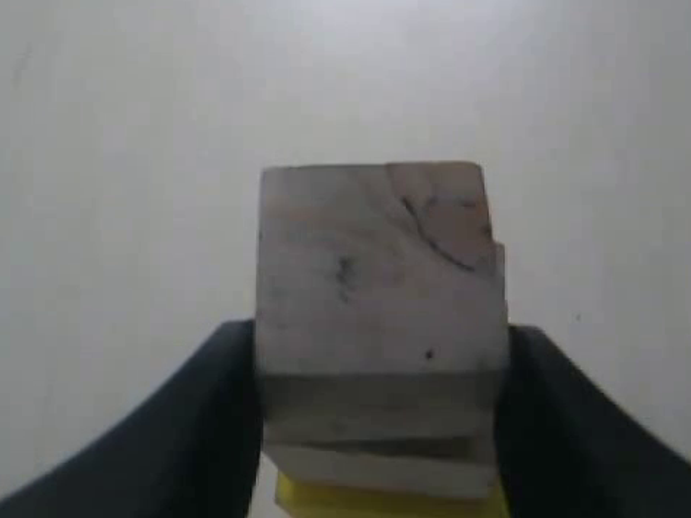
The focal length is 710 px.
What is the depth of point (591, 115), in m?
0.418
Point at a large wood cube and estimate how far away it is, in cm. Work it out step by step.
Location: (384, 342)
Edges: (256, 306), (504, 297)
Size in pixels = sqrt((504 - 256)**2 + (306 - 297)**2) = 248 px
Actual size ~ 3.8 cm
Depth = focal length * actual size / size in pixels = 710 * 3.8 / 248 = 10.9 cm
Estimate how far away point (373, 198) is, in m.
0.118
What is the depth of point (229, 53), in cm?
45.7
